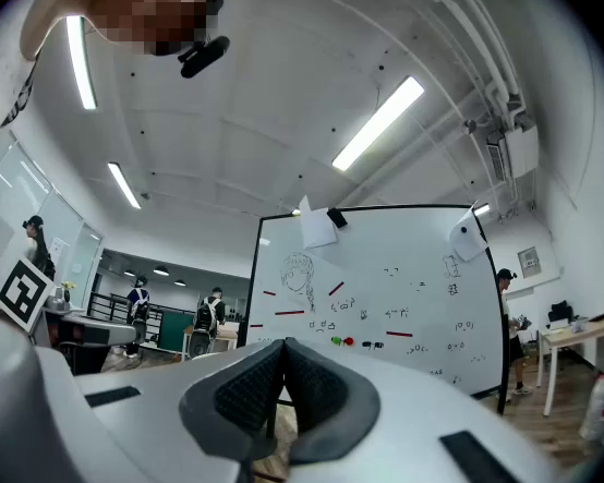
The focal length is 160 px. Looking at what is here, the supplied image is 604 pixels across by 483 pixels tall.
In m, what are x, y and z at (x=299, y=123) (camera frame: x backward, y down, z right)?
(-2.219, -1.769, -0.014)

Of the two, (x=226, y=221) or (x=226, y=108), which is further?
(x=226, y=221)

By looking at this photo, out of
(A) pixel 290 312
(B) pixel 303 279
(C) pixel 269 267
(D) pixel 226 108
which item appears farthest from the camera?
(D) pixel 226 108

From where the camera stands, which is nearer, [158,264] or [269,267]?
[269,267]

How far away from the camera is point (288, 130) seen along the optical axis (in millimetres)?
2323

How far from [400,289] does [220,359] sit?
0.707m

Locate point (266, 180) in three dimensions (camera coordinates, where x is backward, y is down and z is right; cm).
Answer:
(-320.6, -124.7, -70.1)

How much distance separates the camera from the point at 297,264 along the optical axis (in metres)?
0.754

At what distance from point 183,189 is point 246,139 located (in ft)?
6.844

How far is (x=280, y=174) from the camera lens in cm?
307.7

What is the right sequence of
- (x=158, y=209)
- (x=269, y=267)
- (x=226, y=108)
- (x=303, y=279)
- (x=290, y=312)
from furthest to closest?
(x=158, y=209), (x=226, y=108), (x=269, y=267), (x=303, y=279), (x=290, y=312)

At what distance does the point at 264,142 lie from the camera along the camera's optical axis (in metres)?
2.512

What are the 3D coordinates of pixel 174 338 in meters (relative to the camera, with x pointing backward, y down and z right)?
(-2.252, 1.796, -2.368)

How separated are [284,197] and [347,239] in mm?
3005

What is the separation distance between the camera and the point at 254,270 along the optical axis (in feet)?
2.570

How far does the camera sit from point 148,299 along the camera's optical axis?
2.076 metres

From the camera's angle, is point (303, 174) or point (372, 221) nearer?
point (372, 221)

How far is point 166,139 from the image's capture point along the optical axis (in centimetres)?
218.4

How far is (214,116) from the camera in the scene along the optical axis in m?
2.031

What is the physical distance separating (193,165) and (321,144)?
8.133ft

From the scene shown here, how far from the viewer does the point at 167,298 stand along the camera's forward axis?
144.66 inches

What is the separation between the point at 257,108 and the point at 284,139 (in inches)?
24.48

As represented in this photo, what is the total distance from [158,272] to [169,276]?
1.119ft
